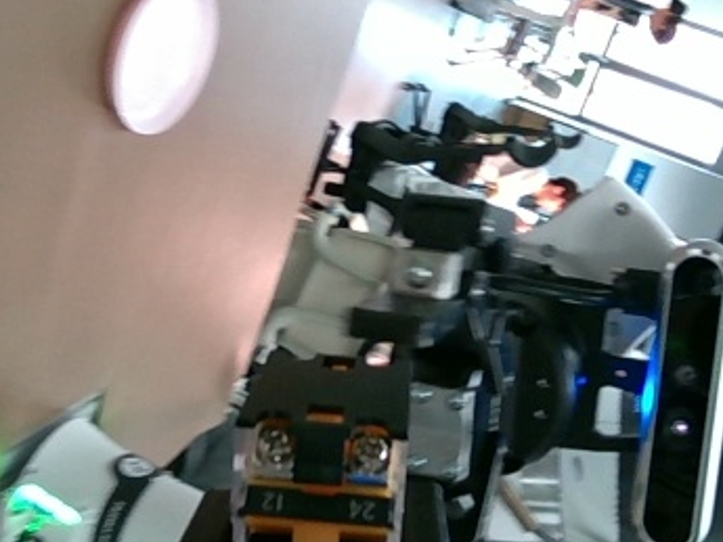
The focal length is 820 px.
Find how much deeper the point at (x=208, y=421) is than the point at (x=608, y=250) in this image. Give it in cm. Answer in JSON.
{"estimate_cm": 134.8}

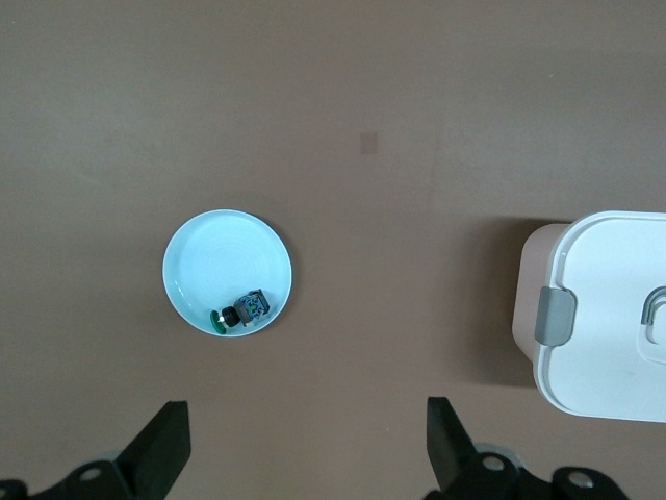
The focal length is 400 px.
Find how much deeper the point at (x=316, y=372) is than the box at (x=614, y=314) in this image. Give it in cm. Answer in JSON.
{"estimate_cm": 17.1}

